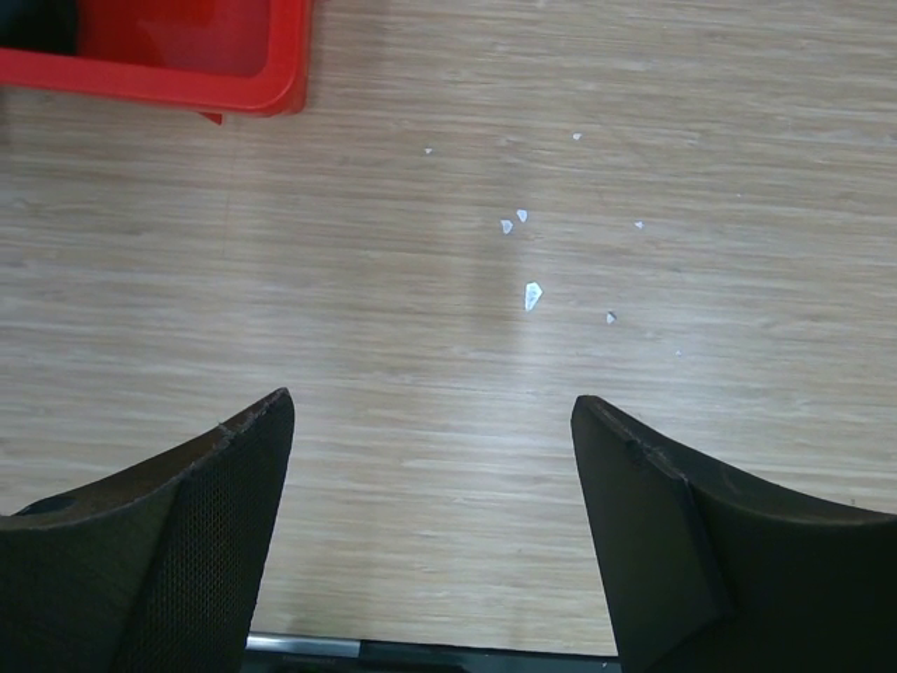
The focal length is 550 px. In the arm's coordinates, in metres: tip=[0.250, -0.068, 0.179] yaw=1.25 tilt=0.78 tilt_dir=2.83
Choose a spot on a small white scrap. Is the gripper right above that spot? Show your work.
Small white scrap: at (534, 293)
Going straight down, the gripper lands at: (443, 343)
Error right in the image ≈ 0.052 m
Error up in the image ≈ 0.029 m
Image right, in the arm's axes = (cos(yaw), sin(yaw)) = (cos(1.25), sin(1.25)) = (0.315, 0.949)
Image up, in the arm's axes = (-sin(yaw), cos(yaw)) = (-0.949, 0.315)
Move = error right × image right + error up × image up = 0.052 × (0.315, 0.949) + 0.029 × (-0.949, 0.315) = (-0.011, 0.058) m
New position = tip + move = (0.250, -0.068) + (-0.011, 0.058) = (0.239, -0.010) m
Distance to move = √((-0.011)² + 0.058²) = 0.059 m
Lined up (within 0.02 m)? 0.059 ≥ 0.02, so no
